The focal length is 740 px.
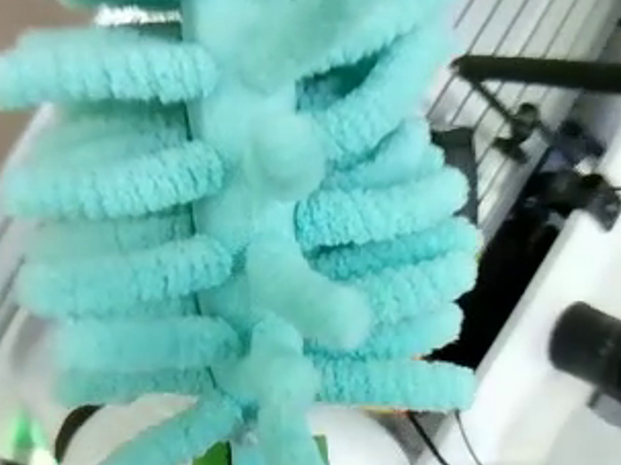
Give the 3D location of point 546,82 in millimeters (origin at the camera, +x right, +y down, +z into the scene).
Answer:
(183, -118, 554)

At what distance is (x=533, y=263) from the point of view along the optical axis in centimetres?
79.8

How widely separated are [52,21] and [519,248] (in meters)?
0.557

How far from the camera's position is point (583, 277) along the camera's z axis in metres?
0.782

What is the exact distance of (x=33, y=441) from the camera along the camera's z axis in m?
0.631

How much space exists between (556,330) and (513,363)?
63mm

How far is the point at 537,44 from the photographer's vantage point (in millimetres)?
818

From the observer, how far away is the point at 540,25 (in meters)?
0.813

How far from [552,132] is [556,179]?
0.205 ft

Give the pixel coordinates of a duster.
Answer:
(244, 150)

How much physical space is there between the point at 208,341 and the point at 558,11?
0.822m

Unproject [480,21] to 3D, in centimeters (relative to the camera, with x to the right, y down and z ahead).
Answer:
(18.4, -22.9, 77.1)

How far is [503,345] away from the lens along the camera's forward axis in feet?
2.472

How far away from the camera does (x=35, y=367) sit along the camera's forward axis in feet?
1.904

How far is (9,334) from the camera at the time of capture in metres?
0.617
